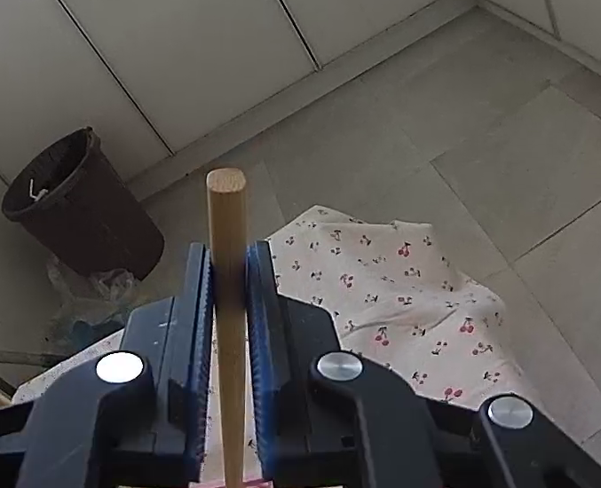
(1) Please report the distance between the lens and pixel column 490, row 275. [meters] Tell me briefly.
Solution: Estimated at 0.781 metres.
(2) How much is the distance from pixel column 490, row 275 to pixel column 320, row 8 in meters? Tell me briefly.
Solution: Somewhere around 0.714 metres.
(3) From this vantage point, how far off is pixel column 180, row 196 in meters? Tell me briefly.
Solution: 1.307 metres.
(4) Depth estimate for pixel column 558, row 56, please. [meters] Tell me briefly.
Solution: Depth: 0.995 metres.
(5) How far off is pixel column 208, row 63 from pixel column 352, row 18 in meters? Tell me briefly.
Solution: 0.350 metres
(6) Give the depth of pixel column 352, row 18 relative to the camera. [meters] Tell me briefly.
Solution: It's roughly 1.174 metres from the lens.
